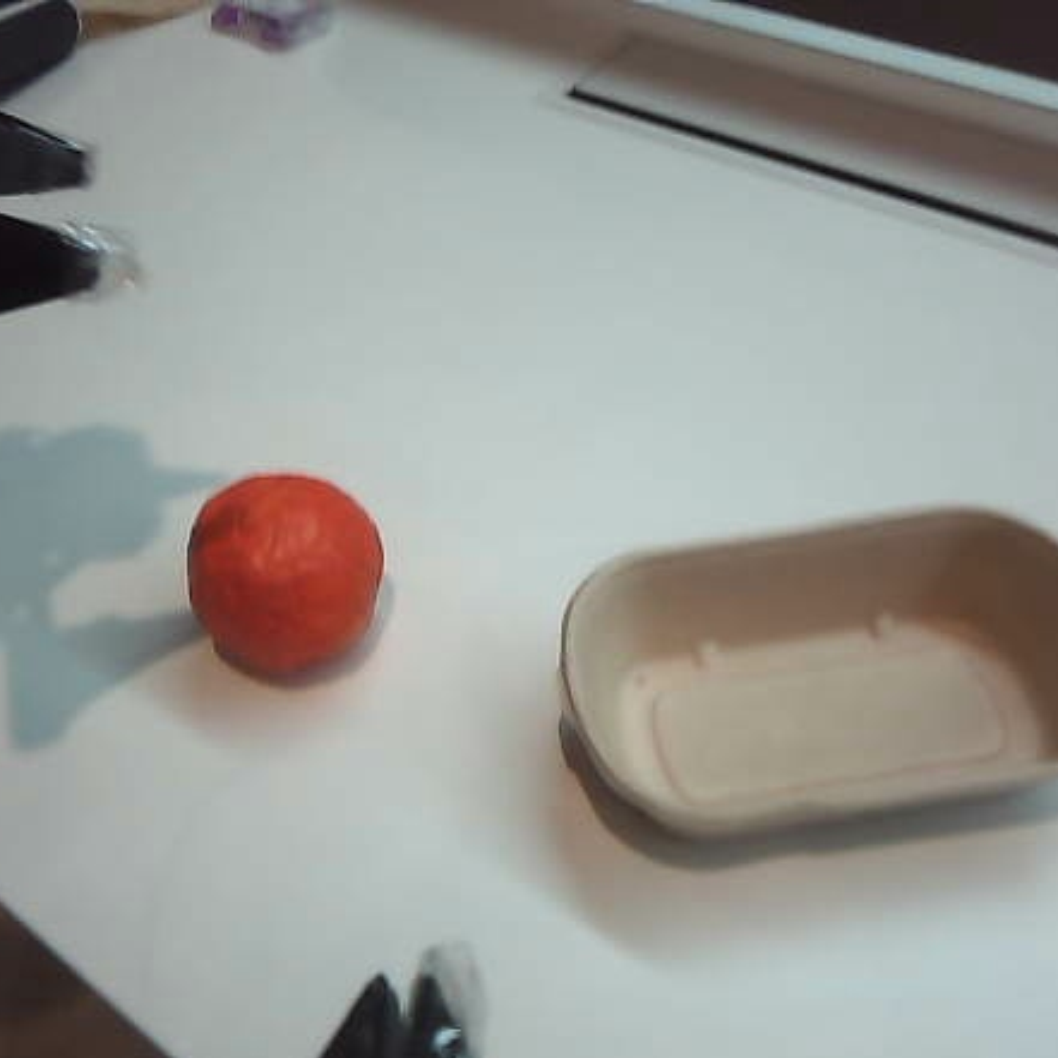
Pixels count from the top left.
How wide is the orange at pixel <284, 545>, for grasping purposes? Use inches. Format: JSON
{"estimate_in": 2.7}
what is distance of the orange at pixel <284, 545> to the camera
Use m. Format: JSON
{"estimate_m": 0.386}
